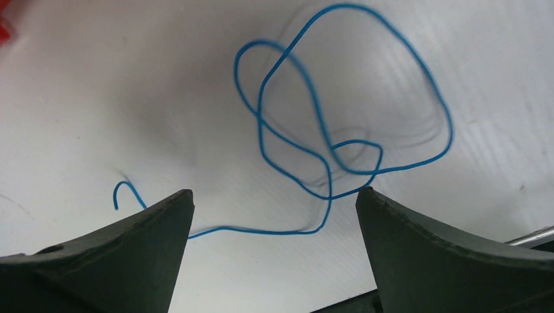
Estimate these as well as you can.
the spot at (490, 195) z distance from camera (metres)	0.164
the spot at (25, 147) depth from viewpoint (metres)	0.177
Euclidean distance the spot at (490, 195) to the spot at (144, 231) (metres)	0.184
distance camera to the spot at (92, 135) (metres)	0.168
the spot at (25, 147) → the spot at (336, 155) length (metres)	0.195
